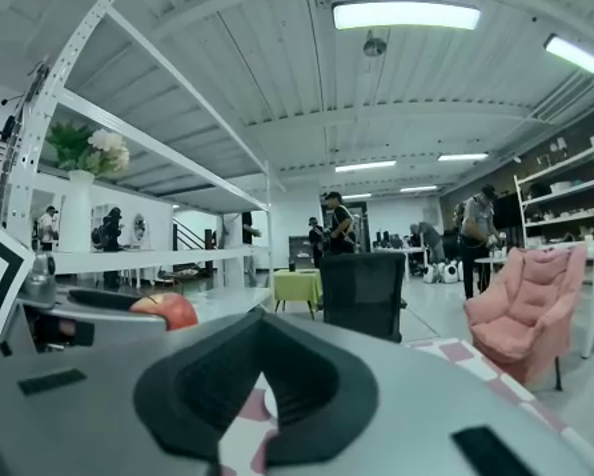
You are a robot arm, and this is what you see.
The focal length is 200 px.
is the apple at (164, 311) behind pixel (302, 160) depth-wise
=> no
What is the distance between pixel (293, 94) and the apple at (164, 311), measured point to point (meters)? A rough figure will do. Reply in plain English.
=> Taking depth into account, pixel (293, 94) and the apple at (164, 311) are 2.66 meters apart.
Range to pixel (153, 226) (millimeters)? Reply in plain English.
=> Pixel (153, 226) has a depth from the camera of 3439 millimeters.
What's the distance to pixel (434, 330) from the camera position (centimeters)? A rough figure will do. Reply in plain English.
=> The camera is separated from pixel (434, 330) by 193 centimeters.
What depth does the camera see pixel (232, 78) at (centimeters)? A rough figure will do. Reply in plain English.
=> Seen from the camera, pixel (232, 78) lies at a depth of 171 centimeters.
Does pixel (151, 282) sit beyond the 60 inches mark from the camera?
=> yes
